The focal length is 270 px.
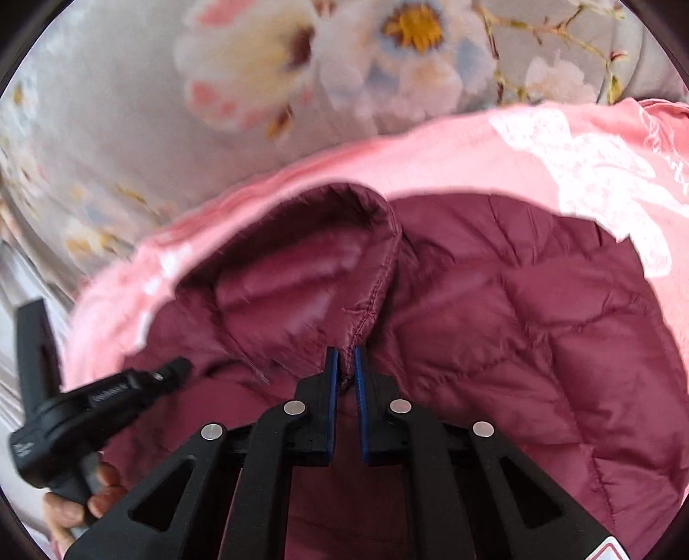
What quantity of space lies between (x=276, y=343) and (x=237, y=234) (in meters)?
0.094

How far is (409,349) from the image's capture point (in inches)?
4.89

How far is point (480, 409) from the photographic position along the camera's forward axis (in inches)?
3.54

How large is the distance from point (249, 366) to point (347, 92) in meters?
0.290

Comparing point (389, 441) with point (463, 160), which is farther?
point (463, 160)

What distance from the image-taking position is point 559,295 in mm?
95

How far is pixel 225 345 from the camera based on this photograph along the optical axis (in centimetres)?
20.2

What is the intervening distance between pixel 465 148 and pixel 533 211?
135 millimetres

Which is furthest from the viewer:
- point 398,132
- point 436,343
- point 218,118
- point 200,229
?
point 200,229

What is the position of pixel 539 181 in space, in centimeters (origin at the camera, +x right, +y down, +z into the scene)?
(17.4, -9.8, 18.0)

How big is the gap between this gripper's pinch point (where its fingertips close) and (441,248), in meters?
0.089

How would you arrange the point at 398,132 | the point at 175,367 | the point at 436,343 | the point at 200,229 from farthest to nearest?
the point at 200,229 → the point at 398,132 → the point at 175,367 → the point at 436,343

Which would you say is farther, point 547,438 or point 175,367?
point 175,367

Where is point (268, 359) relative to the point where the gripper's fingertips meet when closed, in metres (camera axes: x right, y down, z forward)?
(-0.058, 0.015, 0.055)

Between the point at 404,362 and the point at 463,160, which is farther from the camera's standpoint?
the point at 463,160

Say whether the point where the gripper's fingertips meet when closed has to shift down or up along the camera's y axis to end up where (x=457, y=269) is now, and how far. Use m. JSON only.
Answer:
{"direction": "up", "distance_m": 0.048}

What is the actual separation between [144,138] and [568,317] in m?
0.446

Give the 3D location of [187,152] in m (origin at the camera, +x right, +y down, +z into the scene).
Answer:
(-0.211, -0.182, 0.274)

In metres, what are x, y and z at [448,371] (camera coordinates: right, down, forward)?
(0.044, 0.036, 0.107)

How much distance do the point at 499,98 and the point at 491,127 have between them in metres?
0.079

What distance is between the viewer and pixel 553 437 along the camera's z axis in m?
0.070

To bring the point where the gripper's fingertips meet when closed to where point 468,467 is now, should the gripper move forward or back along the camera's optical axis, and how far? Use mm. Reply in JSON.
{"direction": "back", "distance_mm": 71}

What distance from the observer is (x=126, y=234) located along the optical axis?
407mm

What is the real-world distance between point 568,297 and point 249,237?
22.2 cm

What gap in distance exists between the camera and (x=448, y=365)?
0.108m

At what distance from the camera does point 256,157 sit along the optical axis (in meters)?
0.307

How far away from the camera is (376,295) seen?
0.132m
